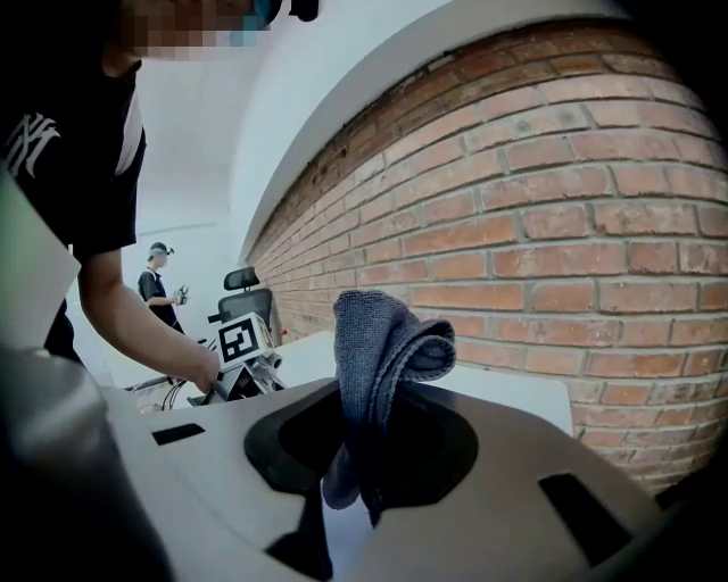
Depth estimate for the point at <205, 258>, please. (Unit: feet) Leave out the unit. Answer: 6.3
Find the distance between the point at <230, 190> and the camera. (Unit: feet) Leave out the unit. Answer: 5.9
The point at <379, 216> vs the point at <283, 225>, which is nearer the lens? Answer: point at <379, 216>
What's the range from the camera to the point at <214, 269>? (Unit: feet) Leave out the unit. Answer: 6.6
